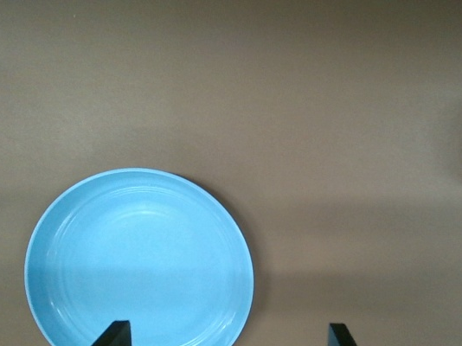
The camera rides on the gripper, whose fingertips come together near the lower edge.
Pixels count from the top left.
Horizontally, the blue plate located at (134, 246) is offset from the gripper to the left.
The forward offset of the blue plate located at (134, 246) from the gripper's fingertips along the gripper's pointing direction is 5.7 in.
